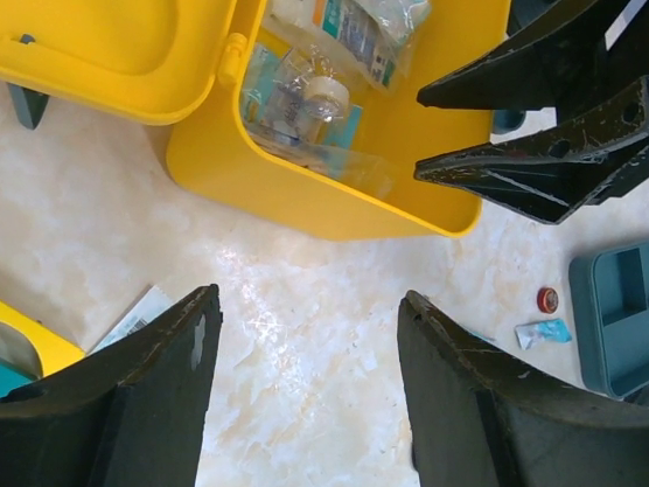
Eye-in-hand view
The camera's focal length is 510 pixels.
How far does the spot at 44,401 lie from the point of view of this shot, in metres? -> 0.067m
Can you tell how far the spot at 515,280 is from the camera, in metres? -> 0.500m
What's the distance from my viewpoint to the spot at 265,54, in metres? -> 0.339m
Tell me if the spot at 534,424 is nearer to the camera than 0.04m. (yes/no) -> no
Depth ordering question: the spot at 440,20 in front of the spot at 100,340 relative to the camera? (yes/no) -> no
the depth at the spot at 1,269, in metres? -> 0.264m
